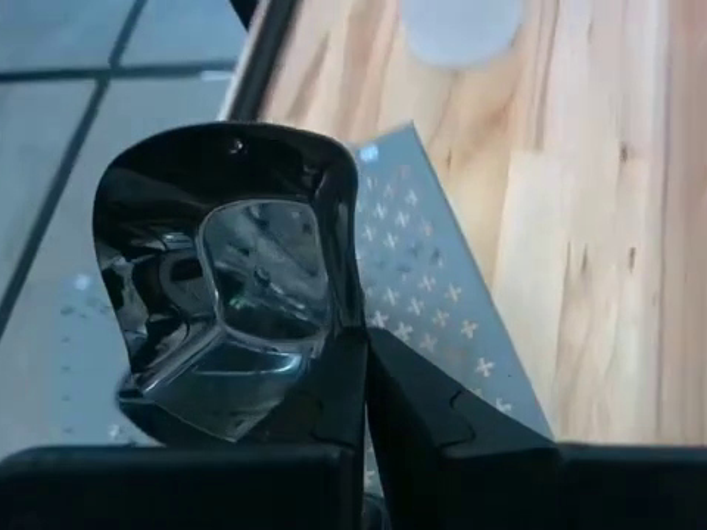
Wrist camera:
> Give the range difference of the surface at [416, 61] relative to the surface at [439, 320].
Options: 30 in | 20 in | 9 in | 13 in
9 in
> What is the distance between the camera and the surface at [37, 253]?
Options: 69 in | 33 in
69 in
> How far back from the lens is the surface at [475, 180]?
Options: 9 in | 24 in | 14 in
14 in
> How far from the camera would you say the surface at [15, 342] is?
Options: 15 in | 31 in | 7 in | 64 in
64 in
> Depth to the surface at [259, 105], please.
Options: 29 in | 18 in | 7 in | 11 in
18 in
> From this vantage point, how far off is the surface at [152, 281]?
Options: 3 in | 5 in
5 in
